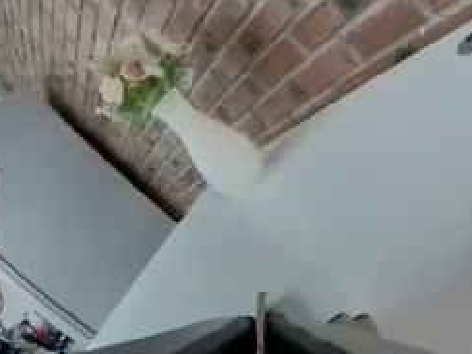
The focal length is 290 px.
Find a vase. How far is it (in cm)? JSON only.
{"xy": [225, 155], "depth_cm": 48.2}
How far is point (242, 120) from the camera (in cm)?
65.3
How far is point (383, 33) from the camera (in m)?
0.38
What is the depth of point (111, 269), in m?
0.97
